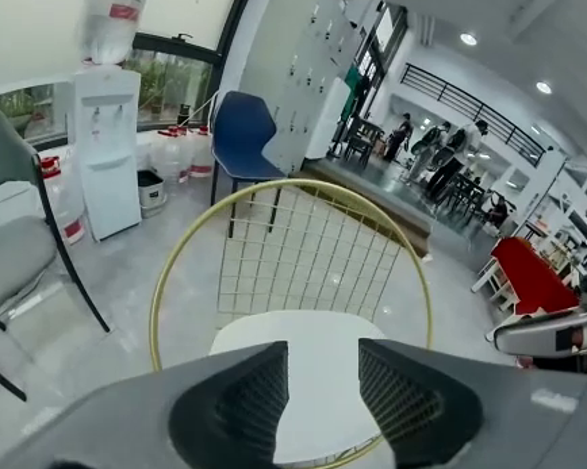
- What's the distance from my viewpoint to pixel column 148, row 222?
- That's 115.4 cm.
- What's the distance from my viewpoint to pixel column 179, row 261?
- That's 101.2 cm.
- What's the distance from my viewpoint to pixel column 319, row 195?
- That's 223.1 cm.
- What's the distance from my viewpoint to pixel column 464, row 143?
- That's 257.7 cm.
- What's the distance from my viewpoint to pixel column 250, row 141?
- That's 132.5 cm.
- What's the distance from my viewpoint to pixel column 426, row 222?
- That's 229.1 cm.
